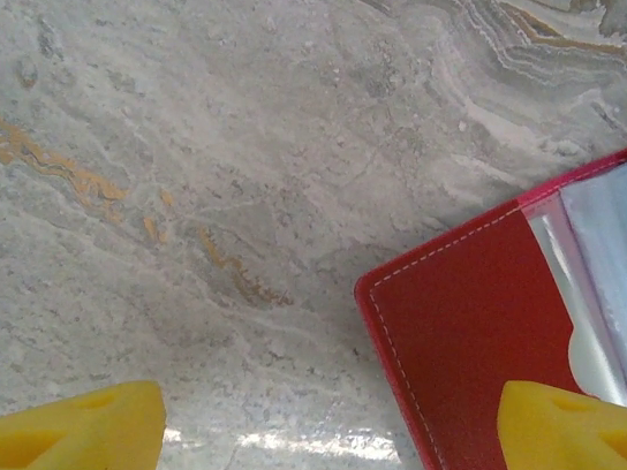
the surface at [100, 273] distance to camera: 12.4 centimetres
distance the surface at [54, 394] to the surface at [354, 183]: 10.1 centimetres
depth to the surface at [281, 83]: 12.8 centimetres
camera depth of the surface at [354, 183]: 13.2 centimetres
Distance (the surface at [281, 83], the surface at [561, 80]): 8.7 centimetres
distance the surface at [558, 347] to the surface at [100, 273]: 13.7 centimetres
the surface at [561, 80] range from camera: 13.9 centimetres
